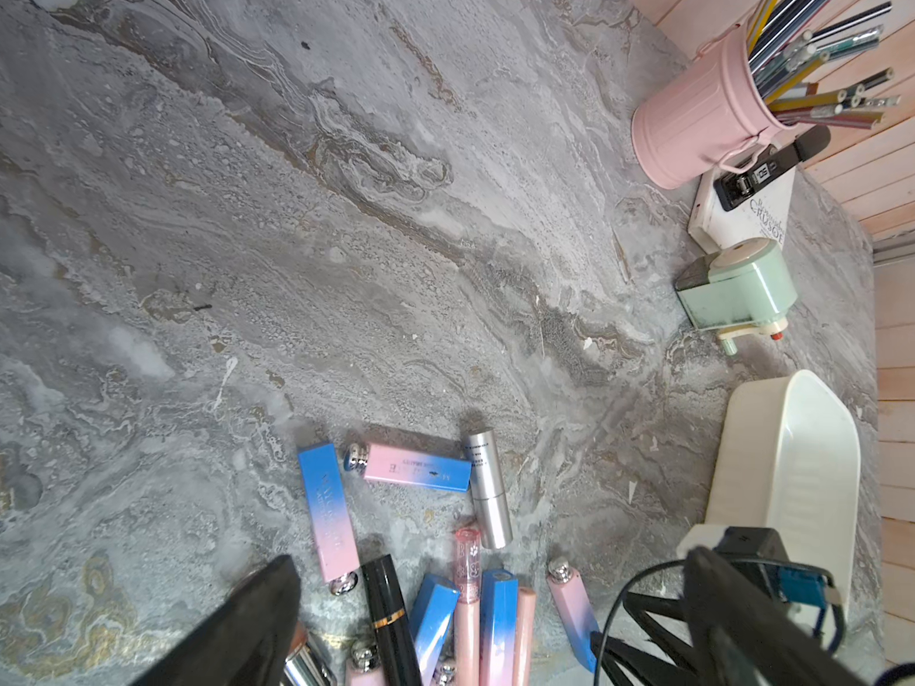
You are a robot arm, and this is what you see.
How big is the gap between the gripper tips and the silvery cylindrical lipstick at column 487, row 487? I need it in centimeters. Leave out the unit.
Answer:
17.3
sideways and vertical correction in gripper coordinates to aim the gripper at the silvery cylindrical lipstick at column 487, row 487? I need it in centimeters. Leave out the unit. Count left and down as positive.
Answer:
(0.2, 11.2)
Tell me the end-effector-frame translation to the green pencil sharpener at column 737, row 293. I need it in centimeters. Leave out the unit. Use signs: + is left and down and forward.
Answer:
(-22.2, 3.4, 27.3)
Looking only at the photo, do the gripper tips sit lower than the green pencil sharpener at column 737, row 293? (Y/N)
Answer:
Y.
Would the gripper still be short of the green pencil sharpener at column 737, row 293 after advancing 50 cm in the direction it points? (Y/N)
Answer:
N.
